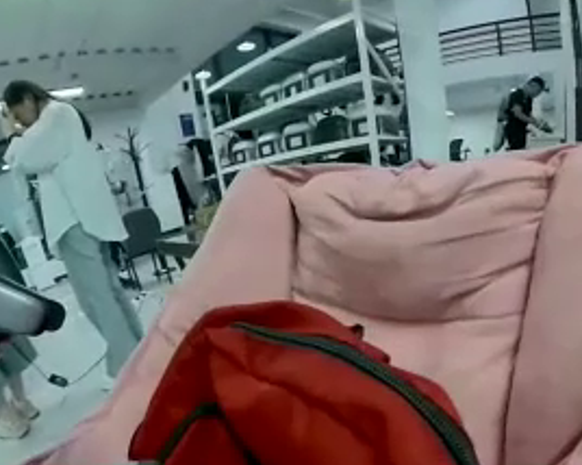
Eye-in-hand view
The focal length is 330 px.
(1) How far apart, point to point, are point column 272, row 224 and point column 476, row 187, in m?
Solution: 0.318m
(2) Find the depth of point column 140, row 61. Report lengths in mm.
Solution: 4517mm
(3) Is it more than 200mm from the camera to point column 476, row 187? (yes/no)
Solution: yes
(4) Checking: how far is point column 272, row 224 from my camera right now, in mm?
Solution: 556mm
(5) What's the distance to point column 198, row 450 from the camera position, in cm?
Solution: 24.4cm
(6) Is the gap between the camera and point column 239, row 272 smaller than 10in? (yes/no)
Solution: no
